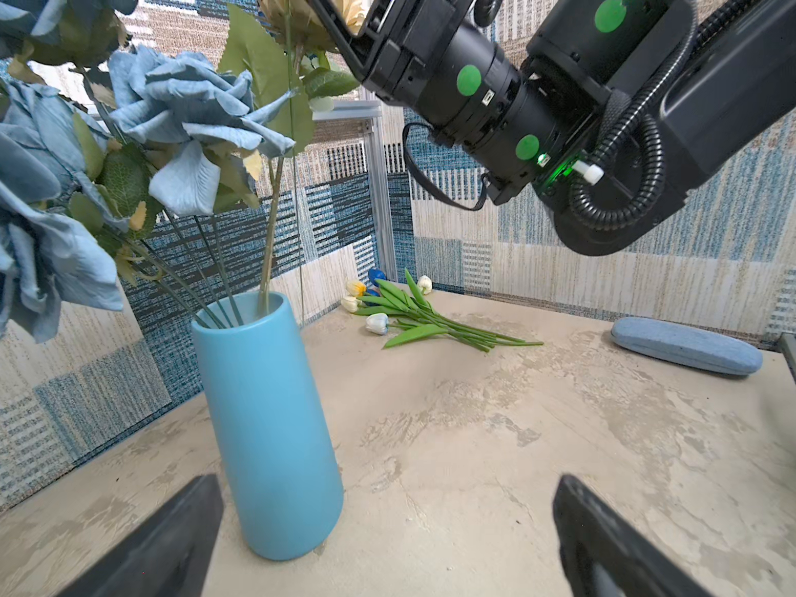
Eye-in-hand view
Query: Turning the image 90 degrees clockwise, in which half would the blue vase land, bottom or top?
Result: Top
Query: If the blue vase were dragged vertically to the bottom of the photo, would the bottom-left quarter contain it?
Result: Yes
